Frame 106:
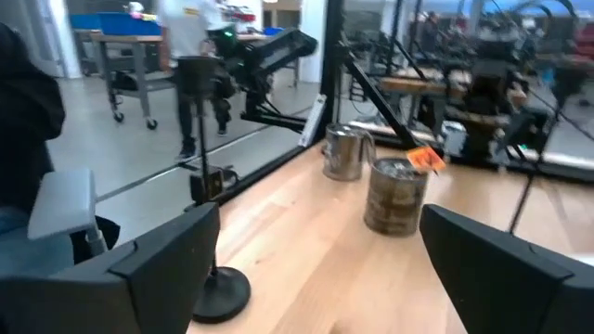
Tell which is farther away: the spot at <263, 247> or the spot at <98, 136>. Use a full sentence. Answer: Seen from the camera, of the spot at <263, 247> and the spot at <98, 136> the further one is the spot at <98, 136>.
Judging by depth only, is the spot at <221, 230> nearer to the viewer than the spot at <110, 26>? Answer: Yes
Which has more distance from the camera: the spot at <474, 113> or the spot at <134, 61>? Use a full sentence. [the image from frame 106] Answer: Comparing how far the spot at <134, 61> and the spot at <474, 113> are from the camera, the farther is the spot at <134, 61>.
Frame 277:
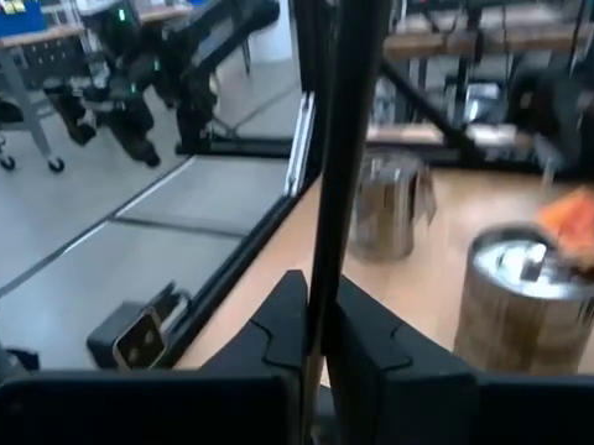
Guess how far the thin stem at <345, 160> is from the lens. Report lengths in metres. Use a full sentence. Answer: From the lens, the thin stem at <345, 160> is about 0.068 meters away.
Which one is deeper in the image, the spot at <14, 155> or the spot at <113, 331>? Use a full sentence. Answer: Of the pair the spot at <113, 331> and the spot at <14, 155>, the one farther out is the spot at <14, 155>.
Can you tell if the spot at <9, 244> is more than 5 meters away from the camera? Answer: No
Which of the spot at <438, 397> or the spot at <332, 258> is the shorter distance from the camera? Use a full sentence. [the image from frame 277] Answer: Of the spot at <438, 397> and the spot at <332, 258>, nearest the camera position is the spot at <438, 397>.
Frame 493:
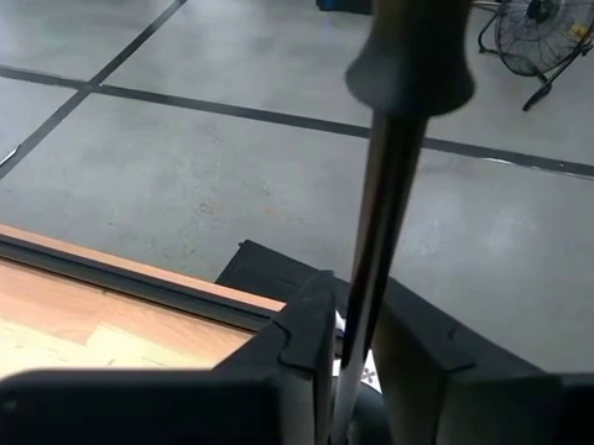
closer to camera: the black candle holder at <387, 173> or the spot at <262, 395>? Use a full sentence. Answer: In this photo, of the black candle holder at <387, 173> and the spot at <262, 395>, the one closer to the camera is the spot at <262, 395>.
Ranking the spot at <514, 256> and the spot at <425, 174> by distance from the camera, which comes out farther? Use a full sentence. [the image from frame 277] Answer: Of the spot at <514, 256> and the spot at <425, 174>, the one with the larger depth is the spot at <425, 174>.
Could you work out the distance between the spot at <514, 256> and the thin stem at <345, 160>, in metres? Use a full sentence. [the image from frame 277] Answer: The segment joining the spot at <514, 256> and the thin stem at <345, 160> has a length of 0.232 meters.
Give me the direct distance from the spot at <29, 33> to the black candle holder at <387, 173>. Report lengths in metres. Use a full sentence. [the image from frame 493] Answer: The estimated distance from the black candle holder at <387, 173> to the spot at <29, 33> is 3.041 meters.
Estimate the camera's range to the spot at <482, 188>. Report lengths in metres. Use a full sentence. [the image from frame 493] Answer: The distance between the lens and the spot at <482, 188> is 1.519 meters.
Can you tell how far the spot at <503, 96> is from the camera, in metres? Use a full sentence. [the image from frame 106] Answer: Along the camera's viewing axis, the spot at <503, 96> is 0.482 meters out.
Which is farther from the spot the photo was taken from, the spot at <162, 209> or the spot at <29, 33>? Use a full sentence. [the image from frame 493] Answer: Of the spot at <162, 209> and the spot at <29, 33>, the one with the larger depth is the spot at <29, 33>.
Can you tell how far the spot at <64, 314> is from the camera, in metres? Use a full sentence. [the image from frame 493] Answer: The camera sees the spot at <64, 314> at a depth of 0.384 meters.
